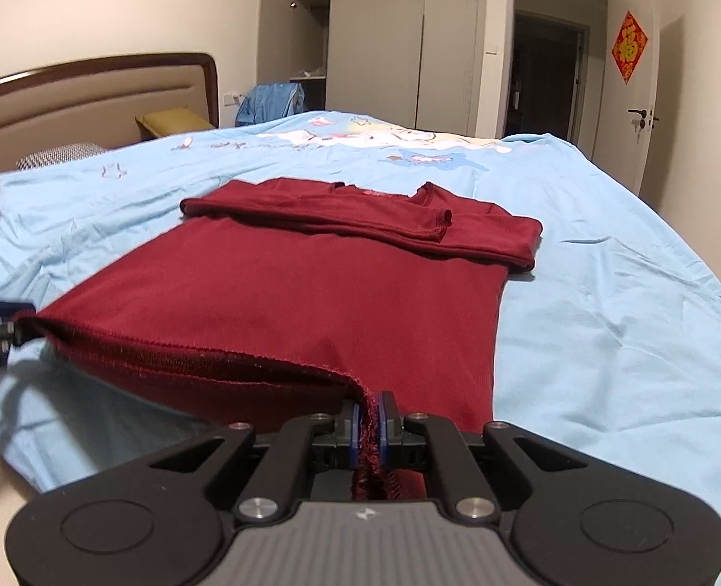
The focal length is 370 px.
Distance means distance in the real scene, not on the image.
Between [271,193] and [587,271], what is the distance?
44.2cm

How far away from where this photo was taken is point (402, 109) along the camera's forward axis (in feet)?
9.13

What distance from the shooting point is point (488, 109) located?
2.55 m

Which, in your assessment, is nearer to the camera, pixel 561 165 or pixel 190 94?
pixel 561 165

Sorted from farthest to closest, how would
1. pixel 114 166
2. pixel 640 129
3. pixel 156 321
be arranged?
pixel 640 129 > pixel 114 166 > pixel 156 321

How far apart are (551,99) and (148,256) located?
14.901 feet

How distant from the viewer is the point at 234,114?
104.56 inches

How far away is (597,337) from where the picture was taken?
0.27 meters

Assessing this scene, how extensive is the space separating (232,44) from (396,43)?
1313 millimetres

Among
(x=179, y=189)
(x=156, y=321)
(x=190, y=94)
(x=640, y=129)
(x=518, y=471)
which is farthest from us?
(x=190, y=94)

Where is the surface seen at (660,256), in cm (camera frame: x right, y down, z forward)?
(45.1, -6.3, 42.3)

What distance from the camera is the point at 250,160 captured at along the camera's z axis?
882mm

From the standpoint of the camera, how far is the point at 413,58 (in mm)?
2543

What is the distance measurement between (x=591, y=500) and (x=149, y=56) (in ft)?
8.00

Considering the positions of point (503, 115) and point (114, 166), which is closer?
point (114, 166)

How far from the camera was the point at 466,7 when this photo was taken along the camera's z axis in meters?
2.19

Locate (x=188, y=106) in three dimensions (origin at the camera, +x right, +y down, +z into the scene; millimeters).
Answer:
(-1079, -1178, 1939)

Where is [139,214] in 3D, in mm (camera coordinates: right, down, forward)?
(-334, -122, 482)

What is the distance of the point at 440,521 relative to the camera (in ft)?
0.17

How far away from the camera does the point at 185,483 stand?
0.06 metres

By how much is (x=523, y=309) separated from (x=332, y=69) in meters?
3.21

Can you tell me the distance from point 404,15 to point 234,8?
136.0 centimetres

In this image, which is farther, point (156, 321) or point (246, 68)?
point (246, 68)
